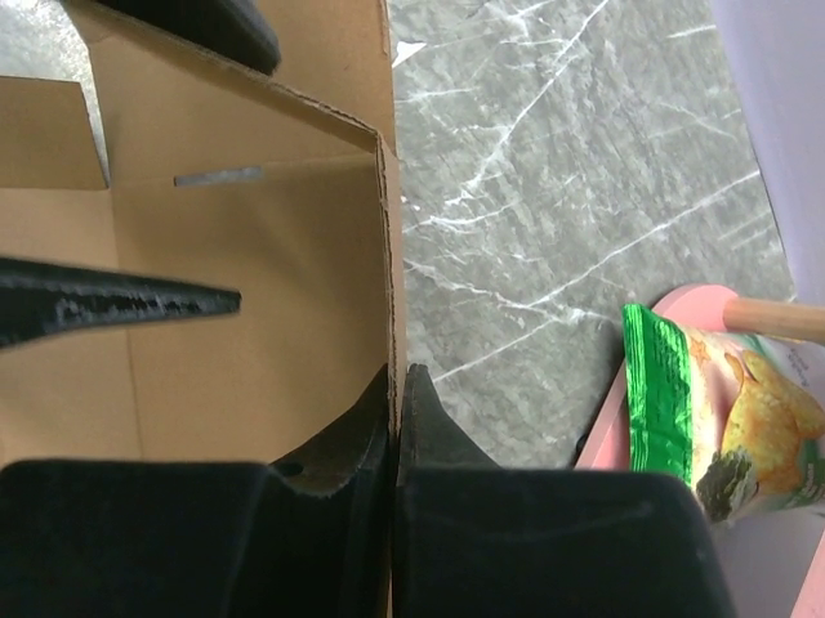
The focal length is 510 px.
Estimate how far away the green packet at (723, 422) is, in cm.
37.7
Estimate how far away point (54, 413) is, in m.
0.25
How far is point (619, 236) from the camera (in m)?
0.42
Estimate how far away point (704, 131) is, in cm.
45.3
